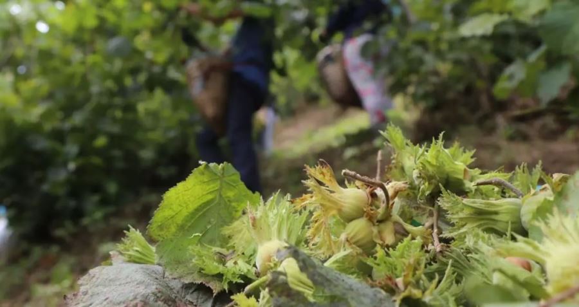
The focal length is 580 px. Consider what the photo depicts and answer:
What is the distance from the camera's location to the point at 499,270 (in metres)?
0.36

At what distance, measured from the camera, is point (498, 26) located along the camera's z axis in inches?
87.4

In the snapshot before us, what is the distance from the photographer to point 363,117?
5.75m

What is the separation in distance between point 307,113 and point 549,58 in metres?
6.65

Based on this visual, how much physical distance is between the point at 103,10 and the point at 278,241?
276 cm

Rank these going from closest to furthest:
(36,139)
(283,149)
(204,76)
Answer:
(204,76), (36,139), (283,149)

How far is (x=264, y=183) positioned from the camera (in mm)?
3209

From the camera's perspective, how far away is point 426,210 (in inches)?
20.8

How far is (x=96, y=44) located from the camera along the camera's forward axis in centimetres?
321

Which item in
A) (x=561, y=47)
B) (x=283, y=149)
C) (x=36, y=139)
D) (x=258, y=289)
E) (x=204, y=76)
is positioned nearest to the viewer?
(x=258, y=289)

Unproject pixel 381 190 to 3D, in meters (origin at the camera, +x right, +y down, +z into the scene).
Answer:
(0.08, 0.03, 0.50)

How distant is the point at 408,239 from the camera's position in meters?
0.42

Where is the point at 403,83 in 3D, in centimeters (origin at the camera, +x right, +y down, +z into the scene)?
(60, -37, 309)

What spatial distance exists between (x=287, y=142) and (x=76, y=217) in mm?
3681

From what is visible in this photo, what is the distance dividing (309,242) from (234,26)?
324 centimetres

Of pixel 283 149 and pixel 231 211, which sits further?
pixel 283 149

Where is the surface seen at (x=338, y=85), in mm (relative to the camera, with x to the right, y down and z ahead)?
(232, -323, 2785)

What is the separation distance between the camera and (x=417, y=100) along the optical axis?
10.0 ft

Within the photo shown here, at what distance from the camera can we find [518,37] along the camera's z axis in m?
2.51

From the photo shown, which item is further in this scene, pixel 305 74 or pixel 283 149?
pixel 283 149

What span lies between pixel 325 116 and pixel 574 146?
17.5 ft

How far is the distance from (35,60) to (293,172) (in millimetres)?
1569

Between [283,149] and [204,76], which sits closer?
[204,76]
